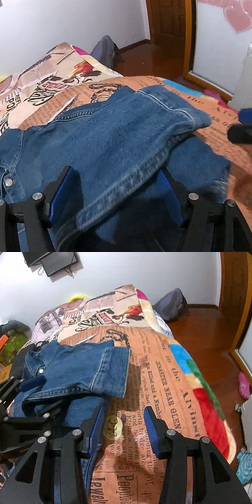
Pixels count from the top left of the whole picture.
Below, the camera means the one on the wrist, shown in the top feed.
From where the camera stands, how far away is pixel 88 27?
4.167ft

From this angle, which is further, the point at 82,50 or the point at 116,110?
the point at 82,50

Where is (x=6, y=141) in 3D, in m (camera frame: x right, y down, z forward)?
(-0.251, 0.031, 0.214)

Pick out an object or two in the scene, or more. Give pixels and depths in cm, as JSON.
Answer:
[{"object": "bed", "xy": [217, 130], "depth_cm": 19.0}, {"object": "jacket", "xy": [114, 145], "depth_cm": 12.3}]

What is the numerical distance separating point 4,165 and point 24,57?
1288 millimetres

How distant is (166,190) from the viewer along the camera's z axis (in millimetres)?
89

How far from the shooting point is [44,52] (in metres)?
1.101

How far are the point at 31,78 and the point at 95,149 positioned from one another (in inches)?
23.32

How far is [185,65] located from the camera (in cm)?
111.9

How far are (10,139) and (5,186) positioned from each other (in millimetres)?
101

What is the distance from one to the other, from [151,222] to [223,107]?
24.6cm

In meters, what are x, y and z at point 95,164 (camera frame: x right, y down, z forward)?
(-0.026, 0.033, 0.115)

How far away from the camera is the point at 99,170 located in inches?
4.30

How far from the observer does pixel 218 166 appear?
0.104m

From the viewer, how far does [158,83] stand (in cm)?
32.0

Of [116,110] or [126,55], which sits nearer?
[116,110]

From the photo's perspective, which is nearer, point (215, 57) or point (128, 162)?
point (128, 162)

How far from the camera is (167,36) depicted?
5.395 feet
